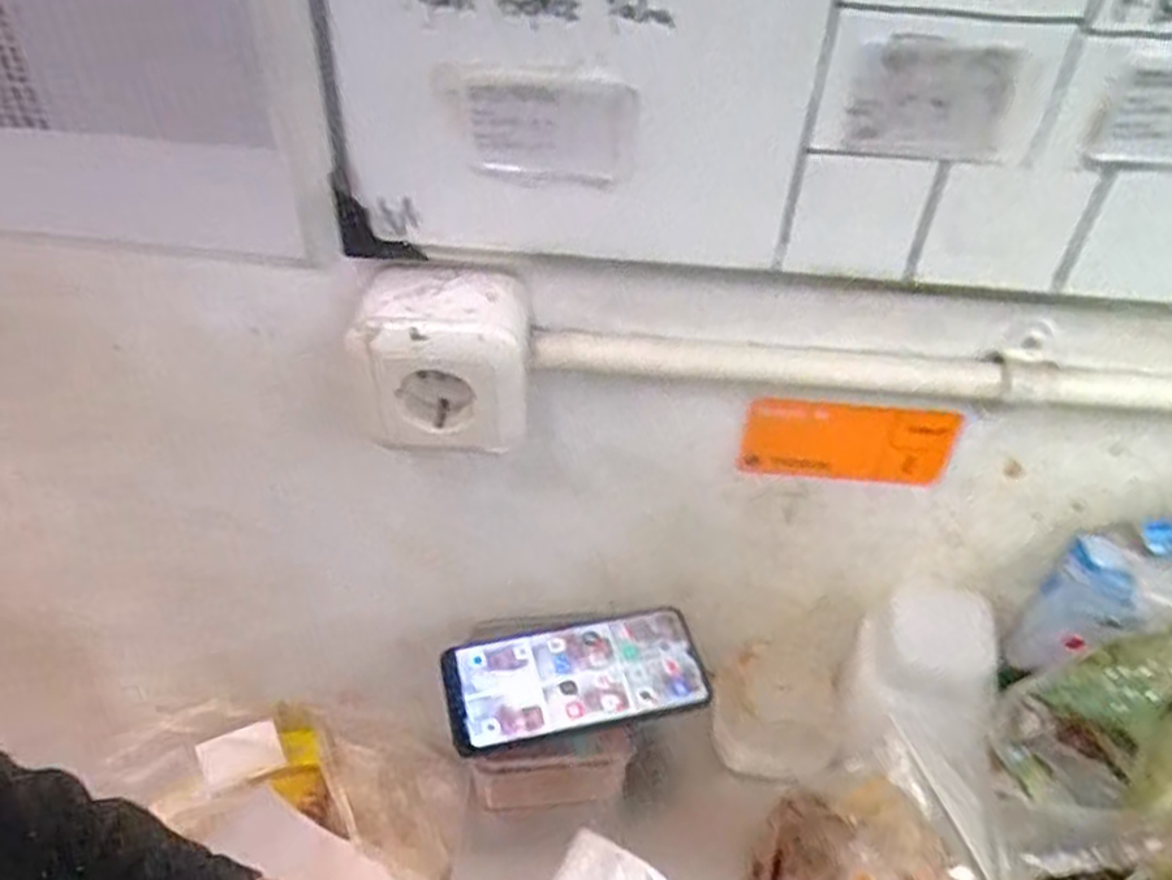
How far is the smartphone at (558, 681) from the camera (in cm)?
60.2
